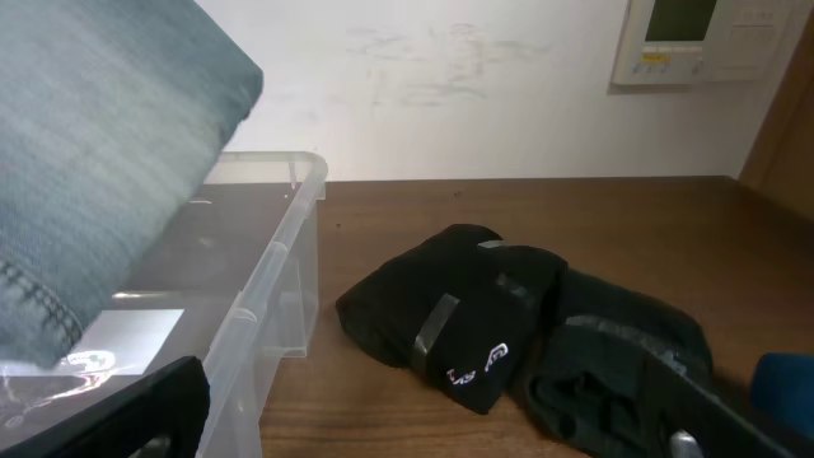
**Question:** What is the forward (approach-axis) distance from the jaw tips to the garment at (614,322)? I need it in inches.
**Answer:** about 7 in

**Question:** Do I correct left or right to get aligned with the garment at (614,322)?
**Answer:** right

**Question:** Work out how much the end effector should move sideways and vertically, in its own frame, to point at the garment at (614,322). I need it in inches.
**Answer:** right by 6 in and down by 5 in

